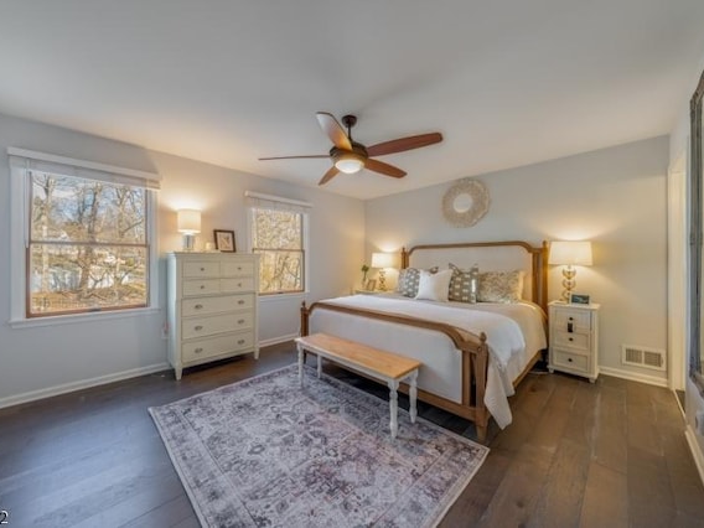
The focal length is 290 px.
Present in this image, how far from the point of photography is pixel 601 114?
2.56 metres

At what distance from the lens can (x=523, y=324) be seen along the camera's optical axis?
9.27ft

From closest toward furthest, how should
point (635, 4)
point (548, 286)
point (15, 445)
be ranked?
point (635, 4)
point (15, 445)
point (548, 286)

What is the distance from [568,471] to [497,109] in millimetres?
2545

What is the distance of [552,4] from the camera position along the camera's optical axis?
1.45 m

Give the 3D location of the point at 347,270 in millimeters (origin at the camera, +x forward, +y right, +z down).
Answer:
(5372, -101, 126)

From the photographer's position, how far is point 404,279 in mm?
4120

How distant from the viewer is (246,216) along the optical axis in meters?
3.91

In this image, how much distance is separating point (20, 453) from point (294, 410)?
1748mm

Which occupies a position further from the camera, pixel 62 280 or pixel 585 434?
pixel 62 280

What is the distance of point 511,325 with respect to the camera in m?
2.57

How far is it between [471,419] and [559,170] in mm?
3082

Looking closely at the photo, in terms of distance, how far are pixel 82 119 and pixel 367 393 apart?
11.5 feet

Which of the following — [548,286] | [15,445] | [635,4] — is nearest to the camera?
[635,4]

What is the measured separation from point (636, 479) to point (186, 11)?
3472 millimetres

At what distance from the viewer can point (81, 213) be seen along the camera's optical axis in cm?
279

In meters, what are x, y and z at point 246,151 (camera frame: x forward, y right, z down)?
(3.23, -1.20, -1.26)

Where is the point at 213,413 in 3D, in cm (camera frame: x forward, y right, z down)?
(231, -112, 120)

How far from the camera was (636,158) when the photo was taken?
10.2 feet

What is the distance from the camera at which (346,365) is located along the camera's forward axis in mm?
2349

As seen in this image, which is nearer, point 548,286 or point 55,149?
point 55,149

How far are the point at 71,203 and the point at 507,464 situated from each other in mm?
4198

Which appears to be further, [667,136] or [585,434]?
[667,136]
